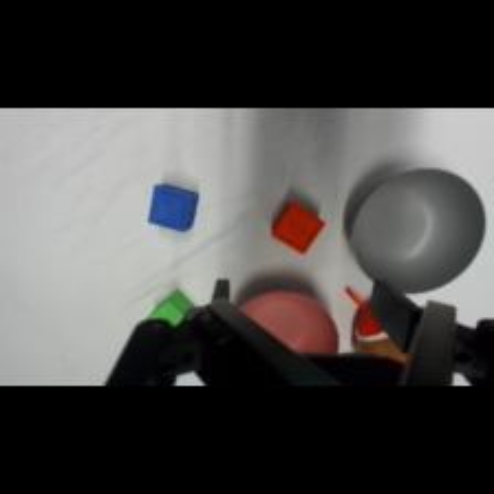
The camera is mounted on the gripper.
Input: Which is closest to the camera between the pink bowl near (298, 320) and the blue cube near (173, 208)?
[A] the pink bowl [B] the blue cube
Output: B
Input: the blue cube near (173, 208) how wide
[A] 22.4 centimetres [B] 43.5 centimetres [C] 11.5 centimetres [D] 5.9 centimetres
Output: D
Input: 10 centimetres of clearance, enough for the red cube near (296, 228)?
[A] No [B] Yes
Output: B
